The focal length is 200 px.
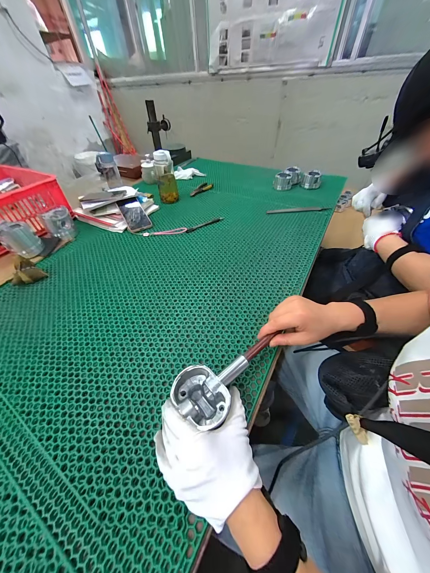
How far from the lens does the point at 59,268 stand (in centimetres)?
57.5

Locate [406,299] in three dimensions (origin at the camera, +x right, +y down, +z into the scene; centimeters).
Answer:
(33.3, 2.3, 35.2)

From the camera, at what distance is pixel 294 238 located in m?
0.633

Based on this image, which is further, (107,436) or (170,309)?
(170,309)

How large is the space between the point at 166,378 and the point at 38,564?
224 mm

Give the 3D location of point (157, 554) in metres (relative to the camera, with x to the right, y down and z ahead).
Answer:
(-0.064, 0.298, 0.224)

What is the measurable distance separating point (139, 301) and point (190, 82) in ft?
7.788

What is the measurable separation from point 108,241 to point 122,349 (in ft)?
1.384

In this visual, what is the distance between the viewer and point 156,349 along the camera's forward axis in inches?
15.44

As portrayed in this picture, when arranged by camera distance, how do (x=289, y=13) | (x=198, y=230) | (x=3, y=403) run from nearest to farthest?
(x=3, y=403) → (x=198, y=230) → (x=289, y=13)

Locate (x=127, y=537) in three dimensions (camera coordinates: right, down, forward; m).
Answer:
(-0.100, 0.289, 0.232)

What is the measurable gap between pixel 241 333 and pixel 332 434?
0.833 feet

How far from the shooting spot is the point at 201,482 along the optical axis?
0.226 metres

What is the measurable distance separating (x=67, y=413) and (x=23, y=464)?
6.9cm

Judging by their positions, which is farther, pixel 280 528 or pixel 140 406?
pixel 140 406

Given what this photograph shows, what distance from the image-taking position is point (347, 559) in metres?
0.277

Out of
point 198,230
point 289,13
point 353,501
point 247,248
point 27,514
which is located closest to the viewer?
point 27,514

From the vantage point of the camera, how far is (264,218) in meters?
0.718

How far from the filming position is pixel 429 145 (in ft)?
1.459

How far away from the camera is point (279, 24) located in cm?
147.0

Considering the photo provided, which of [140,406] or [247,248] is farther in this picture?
[247,248]

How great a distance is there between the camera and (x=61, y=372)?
0.368m

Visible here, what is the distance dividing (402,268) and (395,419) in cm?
38.0
